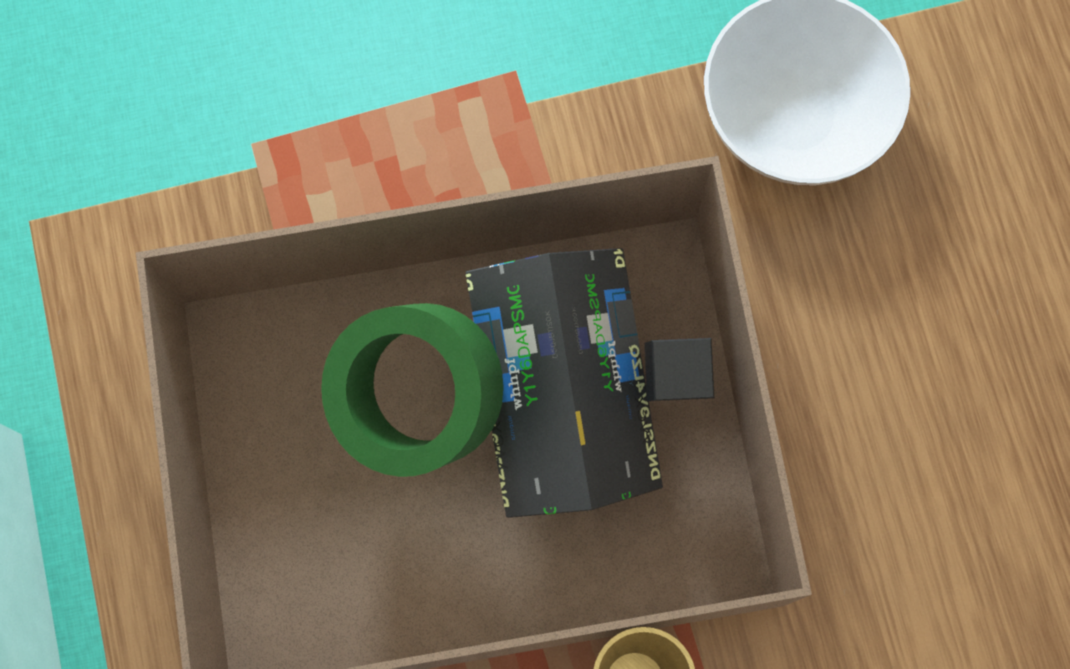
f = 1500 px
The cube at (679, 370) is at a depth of 100.1 cm.
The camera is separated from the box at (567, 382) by 97.2 cm.
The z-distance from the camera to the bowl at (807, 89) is 115.9 cm.
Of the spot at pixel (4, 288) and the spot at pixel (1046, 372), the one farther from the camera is the spot at pixel (4, 288).
